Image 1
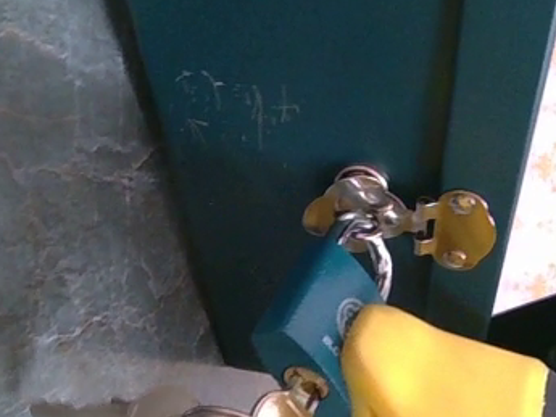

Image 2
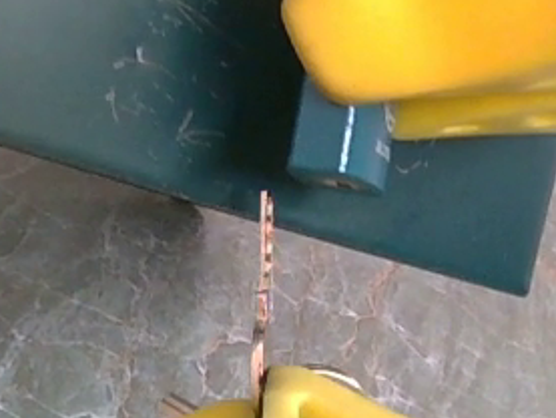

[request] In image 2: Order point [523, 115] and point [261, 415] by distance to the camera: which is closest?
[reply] point [261, 415]
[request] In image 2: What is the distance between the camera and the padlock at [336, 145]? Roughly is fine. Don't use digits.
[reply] ten centimetres
